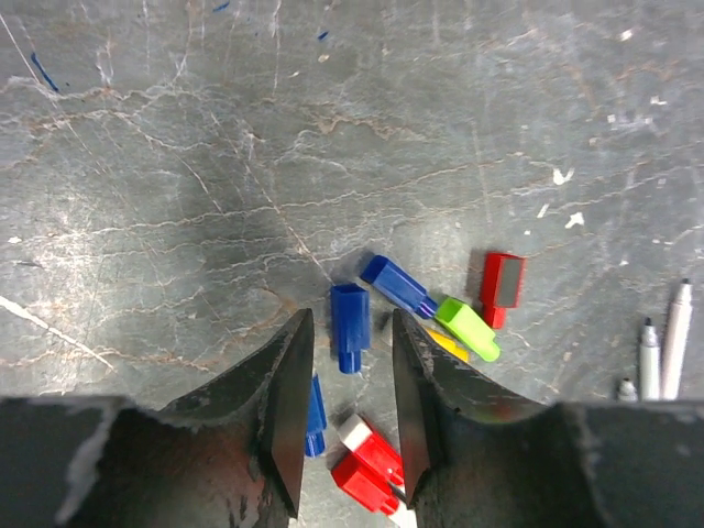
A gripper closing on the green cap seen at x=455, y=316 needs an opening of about 0.012 meters.
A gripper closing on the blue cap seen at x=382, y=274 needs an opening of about 0.011 meters.
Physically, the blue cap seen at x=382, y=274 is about 0.034 meters in length.
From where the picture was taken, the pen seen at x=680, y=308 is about 0.247 meters away.
